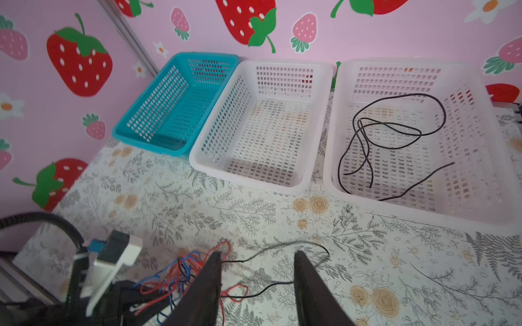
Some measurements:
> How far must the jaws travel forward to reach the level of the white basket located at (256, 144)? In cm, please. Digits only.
40.9
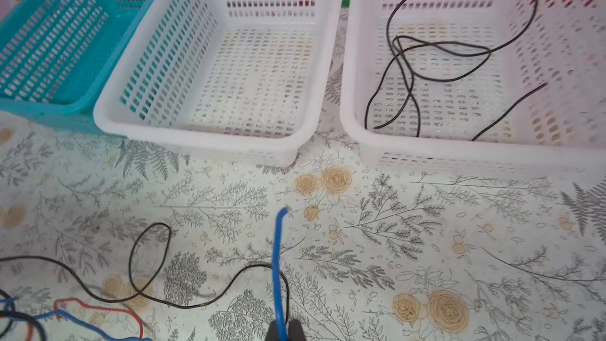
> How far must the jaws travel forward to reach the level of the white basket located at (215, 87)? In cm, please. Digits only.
38.0
